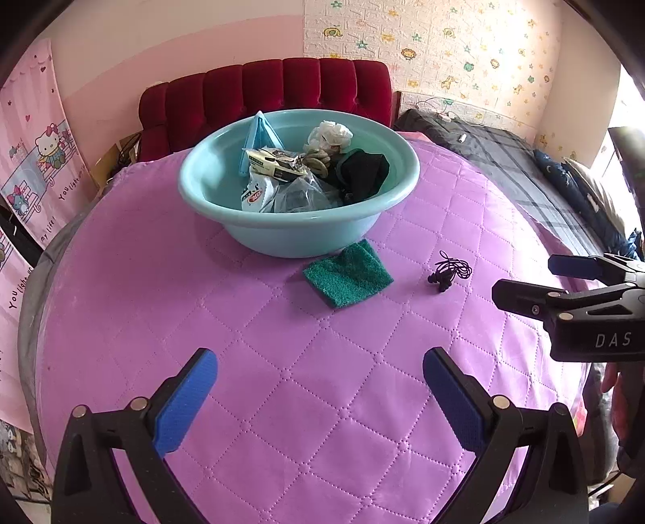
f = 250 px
<question>From this photo, how wide is the cloth (cm)? Digits only.</question>
<answer>7.3</answer>
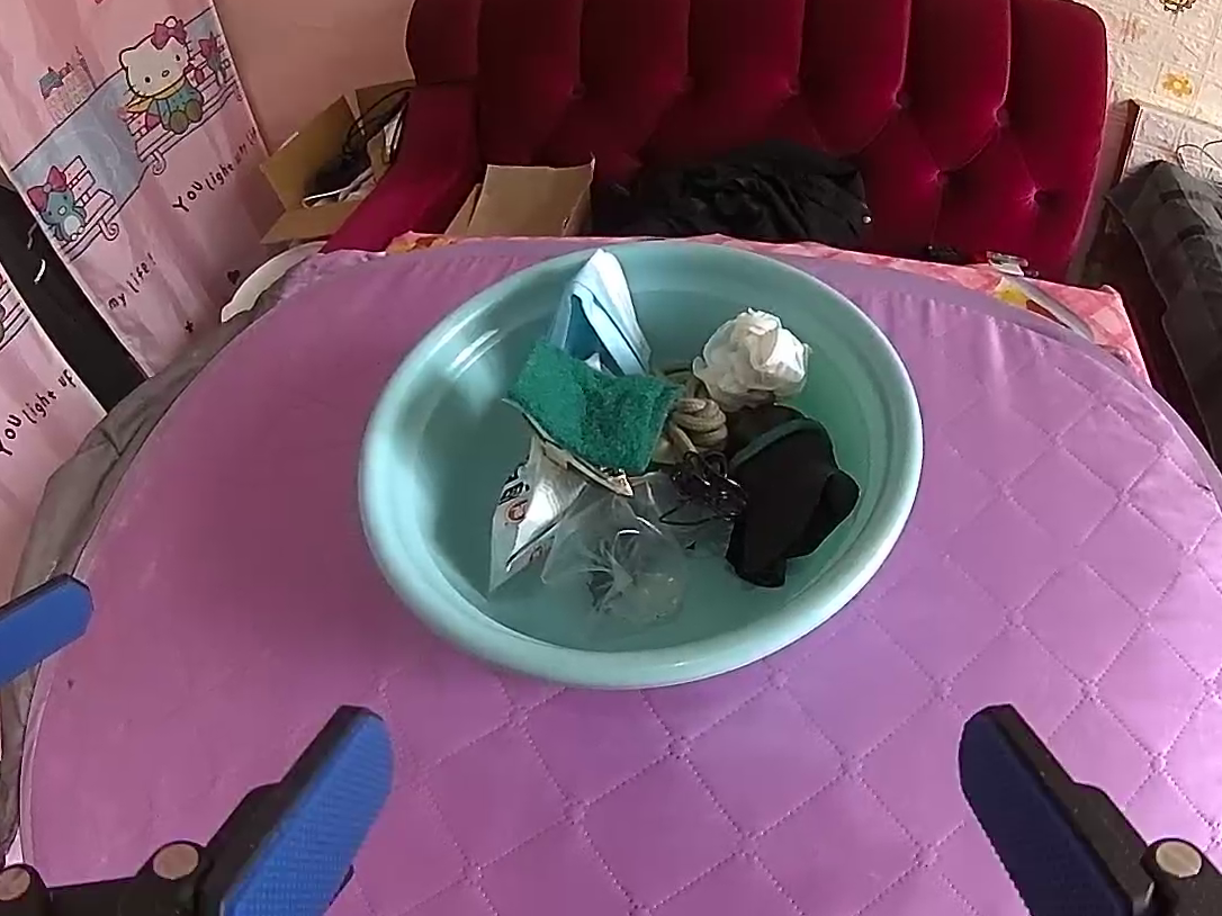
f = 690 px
<question>From this photo, how wide is the crumpled white cloth at [753, 362] (cm)? Digits only.</question>
<answer>5.6</answer>
